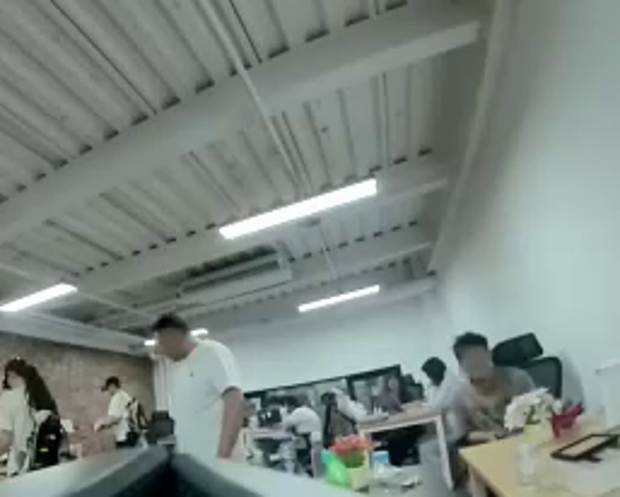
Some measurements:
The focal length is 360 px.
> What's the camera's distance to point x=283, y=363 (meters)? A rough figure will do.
5.9 m
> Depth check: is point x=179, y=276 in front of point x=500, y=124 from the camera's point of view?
No
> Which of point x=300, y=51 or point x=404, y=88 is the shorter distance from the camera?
Point x=300, y=51
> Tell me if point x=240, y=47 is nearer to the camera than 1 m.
No
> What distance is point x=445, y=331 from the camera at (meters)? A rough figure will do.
5.6 m
